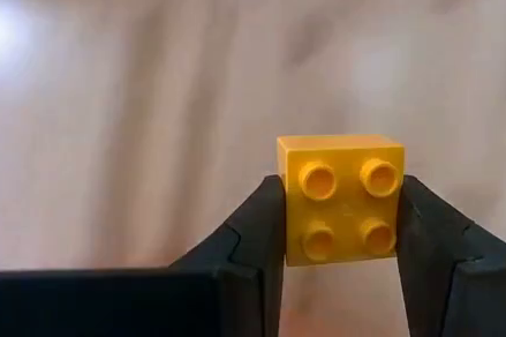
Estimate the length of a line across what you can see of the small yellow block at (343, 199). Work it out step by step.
Physical span ~ 2.8 cm
Opposite edges: (286, 201), (398, 198)
Span in pixels = sqrt((398 - 286)**2 + (201 - 198)**2) = 112 px
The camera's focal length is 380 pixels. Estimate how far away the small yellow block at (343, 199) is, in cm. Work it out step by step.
Distance from the camera = focal length * physical span / span in pixels = 380 * 2.8 / 112 = 9.5 cm
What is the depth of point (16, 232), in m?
0.302
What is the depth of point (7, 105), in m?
0.315
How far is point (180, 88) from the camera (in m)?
0.296
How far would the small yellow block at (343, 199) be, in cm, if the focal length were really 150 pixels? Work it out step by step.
Distance from the camera = focal length * physical span / span in pixels = 150 * 2.8 / 112 = 3.8 cm
